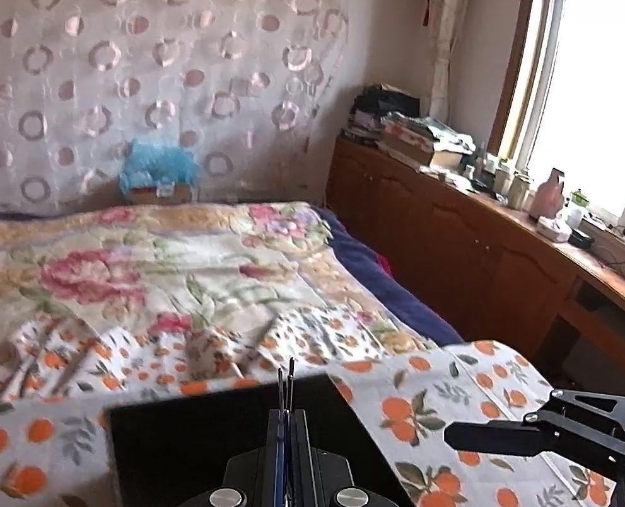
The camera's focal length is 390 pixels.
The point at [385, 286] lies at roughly 1.1 meters from the camera.
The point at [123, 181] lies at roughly 1.7 meters from the camera.
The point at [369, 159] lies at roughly 2.0 meters from the camera.
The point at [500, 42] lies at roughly 1.6 meters from the camera.
